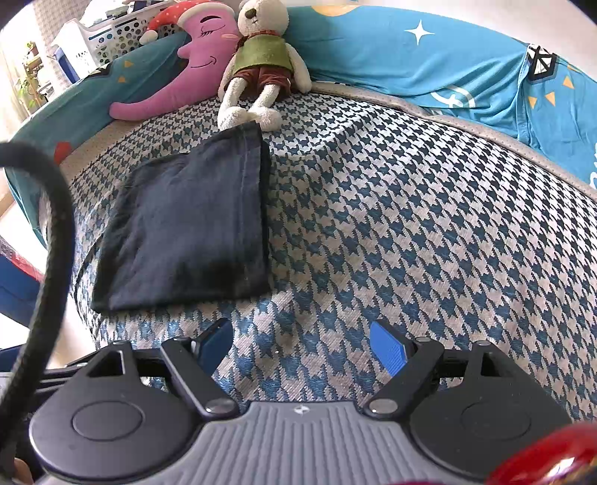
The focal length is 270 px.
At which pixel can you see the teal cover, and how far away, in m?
(428, 74), 0.328 m

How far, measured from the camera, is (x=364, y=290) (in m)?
0.21

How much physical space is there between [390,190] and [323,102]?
228mm

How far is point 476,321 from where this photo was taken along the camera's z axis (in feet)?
0.60

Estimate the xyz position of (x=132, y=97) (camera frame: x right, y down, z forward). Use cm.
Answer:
(-34.7, -33.2, 42.5)

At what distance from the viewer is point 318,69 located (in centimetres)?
43.4

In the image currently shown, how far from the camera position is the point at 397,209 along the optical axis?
252 millimetres

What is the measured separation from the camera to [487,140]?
308mm

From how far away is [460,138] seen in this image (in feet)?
1.01

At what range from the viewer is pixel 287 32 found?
1.375 ft

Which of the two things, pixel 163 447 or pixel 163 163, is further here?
pixel 163 163

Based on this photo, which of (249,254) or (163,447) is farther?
(249,254)

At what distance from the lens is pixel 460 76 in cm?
29.8

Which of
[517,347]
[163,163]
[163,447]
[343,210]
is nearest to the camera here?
[163,447]

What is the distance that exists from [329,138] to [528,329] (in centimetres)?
30.4

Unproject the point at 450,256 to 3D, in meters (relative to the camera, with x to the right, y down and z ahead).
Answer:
(0.130, -0.002, 0.217)

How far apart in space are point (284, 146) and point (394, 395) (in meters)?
0.33

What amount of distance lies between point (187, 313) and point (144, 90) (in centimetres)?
50.8
